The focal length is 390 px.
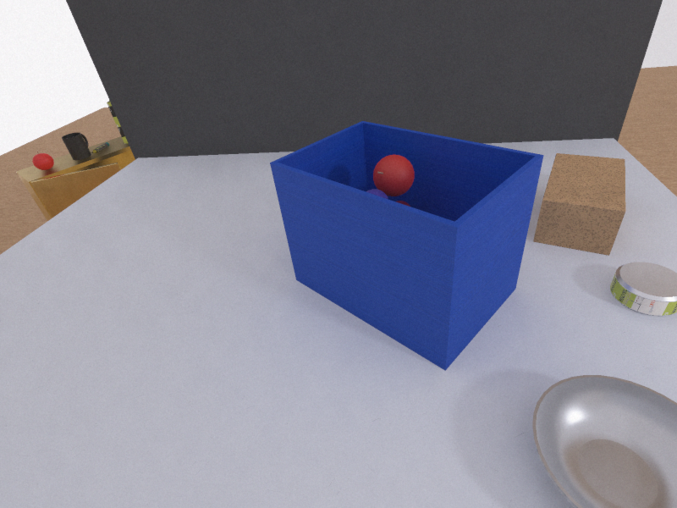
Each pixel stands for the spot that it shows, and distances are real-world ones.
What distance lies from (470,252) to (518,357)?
0.605 ft

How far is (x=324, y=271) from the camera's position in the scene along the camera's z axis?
60.0 centimetres

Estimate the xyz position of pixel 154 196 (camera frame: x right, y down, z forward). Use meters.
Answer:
(-0.492, -0.155, 1.041)

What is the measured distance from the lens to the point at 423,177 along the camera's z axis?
2.040 ft

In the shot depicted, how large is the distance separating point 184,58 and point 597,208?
106.9 centimetres

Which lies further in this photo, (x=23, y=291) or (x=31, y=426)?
(x=23, y=291)

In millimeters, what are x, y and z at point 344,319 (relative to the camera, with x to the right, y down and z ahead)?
(10, 100, 596)

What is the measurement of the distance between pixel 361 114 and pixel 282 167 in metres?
0.630

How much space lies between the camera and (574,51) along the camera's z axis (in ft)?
3.019

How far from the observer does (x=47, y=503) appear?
0.423 meters

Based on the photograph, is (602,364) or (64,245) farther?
(64,245)

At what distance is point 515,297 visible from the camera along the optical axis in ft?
1.951

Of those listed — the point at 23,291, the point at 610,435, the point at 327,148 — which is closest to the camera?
the point at 610,435

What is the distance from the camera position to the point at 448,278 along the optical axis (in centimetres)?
41.6

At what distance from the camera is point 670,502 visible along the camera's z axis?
1.173ft

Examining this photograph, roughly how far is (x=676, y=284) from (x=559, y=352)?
198mm

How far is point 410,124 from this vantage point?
1.085 metres

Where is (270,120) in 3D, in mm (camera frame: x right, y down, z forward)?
(-201, -393, 1147)

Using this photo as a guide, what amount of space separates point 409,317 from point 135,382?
38.8 centimetres

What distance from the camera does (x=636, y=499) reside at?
363mm

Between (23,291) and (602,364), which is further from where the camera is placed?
(23,291)

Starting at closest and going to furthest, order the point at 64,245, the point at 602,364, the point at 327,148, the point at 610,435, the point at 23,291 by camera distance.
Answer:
the point at 610,435
the point at 602,364
the point at 327,148
the point at 23,291
the point at 64,245

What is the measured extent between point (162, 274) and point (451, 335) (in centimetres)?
55.0
